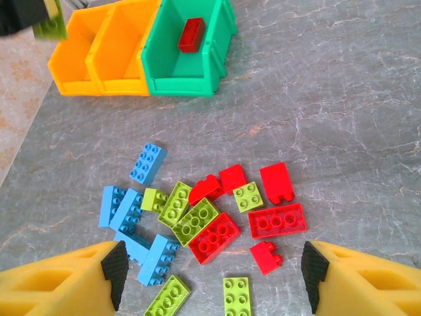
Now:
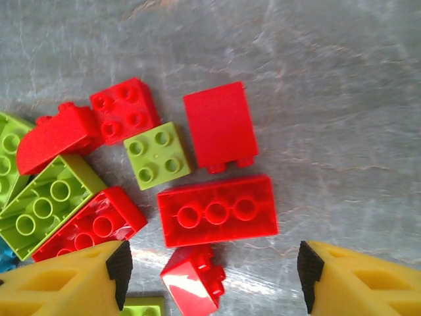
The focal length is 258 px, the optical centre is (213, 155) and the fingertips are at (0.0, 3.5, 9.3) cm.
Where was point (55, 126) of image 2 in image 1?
[204, 184]
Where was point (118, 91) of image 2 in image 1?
[231, 169]
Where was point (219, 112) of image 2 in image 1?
[275, 174]
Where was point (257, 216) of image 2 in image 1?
[296, 223]
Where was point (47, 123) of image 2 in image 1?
[200, 183]
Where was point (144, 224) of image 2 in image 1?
[241, 231]
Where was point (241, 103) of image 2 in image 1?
[284, 170]
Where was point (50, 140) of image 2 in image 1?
[201, 190]
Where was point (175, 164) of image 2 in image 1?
[256, 198]
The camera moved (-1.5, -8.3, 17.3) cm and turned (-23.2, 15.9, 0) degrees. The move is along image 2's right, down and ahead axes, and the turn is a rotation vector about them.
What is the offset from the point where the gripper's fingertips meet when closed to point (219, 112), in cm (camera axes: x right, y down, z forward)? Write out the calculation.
Same point in image 1: (275, 174)
Lens distortion: small
Without the rotation = (275, 174) rotated by (23.2, -15.9, 0) degrees = (203, 66)
Shift in y = 66 - 112 = -46 px
Pixels from centre = 66 - 155 = -89 px
Depth = (focal length · move down - pixels from centre · move ahead) / shift = (258 · (-8.3) - (-89) · 17.3) / (-46) = (-2141.4 - (-1539.7)) / (-46) = -601.7 / (-46) = 13.1 cm
Right of the camera = (x - centre x) · depth / focal length = (219 - 213) · 13.1 / 258 = 0.3 cm
Down from the camera = (y - centre y) · depth / focal length = (112 - 155) · 13.1 / 258 = -2.2 cm
Offset = (right, down, depth) - fingertips = (0.3, -2.2, 13.1) - (0.0, 3.5, 9.3) = (0.3, -5.7, 3.8) cm
Would the fingertips close on that exact spot? no
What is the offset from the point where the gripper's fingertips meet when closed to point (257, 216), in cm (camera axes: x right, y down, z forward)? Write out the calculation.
Same point in image 1: (296, 223)
Lens distortion: small
Without the rotation = (296, 223) rotated by (23.2, -15.9, 0) degrees = (220, 115)
Shift in y = 115 - 216 = -101 px
Pixels from centre = 115 - 155 = -40 px
Depth = (focal length · move down - pixels from centre · move ahead) / shift = (258 · (-8.3) - (-40) · 17.3) / (-101) = (-2141.4 - (-692)) / (-101) = -1449.4 / (-101) = 14.4 cm
Right of the camera = (x - centre x) · depth / focal length = (257 - 213) · 14.4 / 258 = 2.5 cm
Down from the camera = (y - centre y) · depth / focal length = (216 - 155) · 14.4 / 258 = 3.4 cm
Offset = (right, down, depth) - fingertips = (2.5, 3.4, 14.4) - (0.0, 3.5, 9.3) = (2.5, -0.1, 5.1) cm
Would the fingertips close on that exact spot? no
